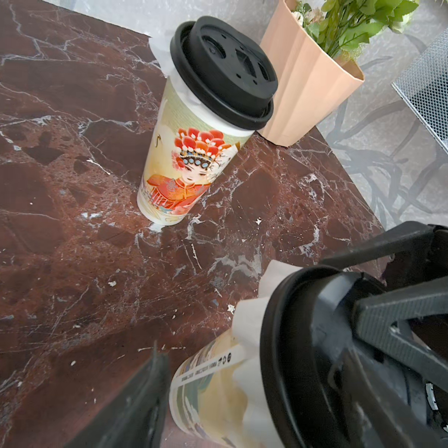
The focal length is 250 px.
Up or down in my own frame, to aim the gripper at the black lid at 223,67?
up
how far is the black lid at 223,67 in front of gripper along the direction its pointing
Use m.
0.132
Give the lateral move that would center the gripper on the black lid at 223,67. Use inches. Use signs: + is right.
-0.8
